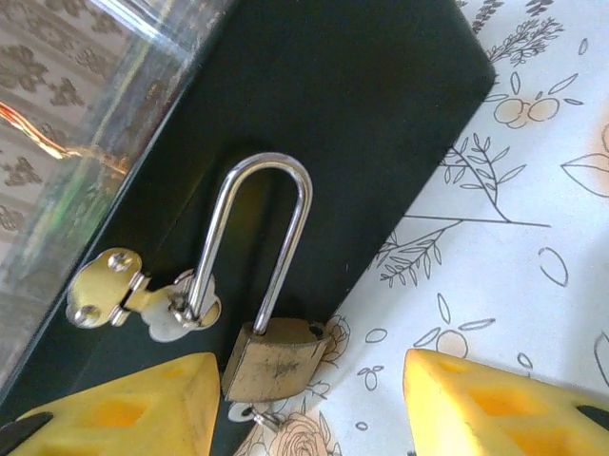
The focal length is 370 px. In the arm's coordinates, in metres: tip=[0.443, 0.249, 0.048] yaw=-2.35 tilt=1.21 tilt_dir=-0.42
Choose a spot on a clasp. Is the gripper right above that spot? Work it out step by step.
Clasp: at (143, 303)
Going straight down, the gripper lands at: (384, 388)
Offset right in the image ≈ -0.025 m
Offset up in the image ≈ 0.014 m
Image right, in the arm's axes = (cos(yaw), sin(yaw)) = (cos(-2.35), sin(-2.35)) = (-0.703, -0.711)
Image up, in the arm's axes = (-sin(yaw), cos(yaw)) = (0.711, -0.703)
Move = offset right · image right + offset up · image up = -0.025 · (-0.703, -0.711) + 0.014 · (0.711, -0.703) = (0.028, 0.008) m
Target = tip + move = (0.443, 0.249) + (0.028, 0.008) = (0.471, 0.257) m
Distance to move = √(0.028² + 0.008²) = 0.029 m
Lined up (within 0.02 m)? 0.029 ≥ 0.02, so no
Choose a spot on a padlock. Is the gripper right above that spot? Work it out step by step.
Padlock: at (277, 359)
Going straight down, the gripper lands at: (384, 388)
Offset right in the image ≈ -0.023 m
Offset up in the image ≈ 0.009 m
Image right, in the arm's axes = (cos(yaw), sin(yaw)) = (cos(-2.35), sin(-2.35)) = (-0.703, -0.711)
Image up, in the arm's axes = (-sin(yaw), cos(yaw)) = (0.711, -0.703)
Move = offset right · image right + offset up · image up = -0.023 · (-0.703, -0.711) + 0.009 · (0.711, -0.703) = (0.023, 0.010) m
Target = tip + move = (0.443, 0.249) + (0.023, 0.010) = (0.466, 0.259) m
Distance to move = √(0.023² + 0.010²) = 0.025 m
Lined up (within 0.02 m)? 0.025 ≥ 0.02, so no
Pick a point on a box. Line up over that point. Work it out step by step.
Box: at (343, 114)
Going straight down, the gripper lands at: (384, 388)
Offset right in the image ≈ 0.029 m (measured parallel to the ground, though from here the point appears left of the landing spot)
Offset up in the image ≈ 0.059 m
Image right, in the arm's axes = (cos(yaw), sin(yaw)) = (cos(-2.35), sin(-2.35)) = (-0.703, -0.711)
Image up, in the arm's axes = (-sin(yaw), cos(yaw)) = (0.711, -0.703)
Move = offset right · image right + offset up · image up = 0.029 · (-0.703, -0.711) + 0.059 · (0.711, -0.703) = (0.022, -0.062) m
Target = tip + move = (0.443, 0.249) + (0.022, -0.062) = (0.465, 0.187) m
Distance to move = √(0.022² + (-0.062)²) = 0.066 m
Already lined up (within 0.02 m)? 0.066 ≥ 0.02, so no
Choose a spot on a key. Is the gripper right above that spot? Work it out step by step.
Key: at (248, 415)
Going straight down, the gripper lands at: (384, 388)
Offset right in the image ≈ -0.054 m
Offset up in the image ≈ -0.002 m
Image right, in the arm's axes = (cos(yaw), sin(yaw)) = (cos(-2.35), sin(-2.35)) = (-0.703, -0.711)
Image up, in the arm's axes = (-sin(yaw), cos(yaw)) = (0.711, -0.703)
Move = offset right · image right + offset up · image up = -0.054 · (-0.703, -0.711) + (-0.002) · (0.711, -0.703) = (0.037, 0.040) m
Target = tip + move = (0.443, 0.249) + (0.037, 0.040) = (0.480, 0.289) m
Distance to move = √(0.037² + 0.040²) = 0.054 m
Lined up (within 0.02 m)? 0.054 ≥ 0.02, so no
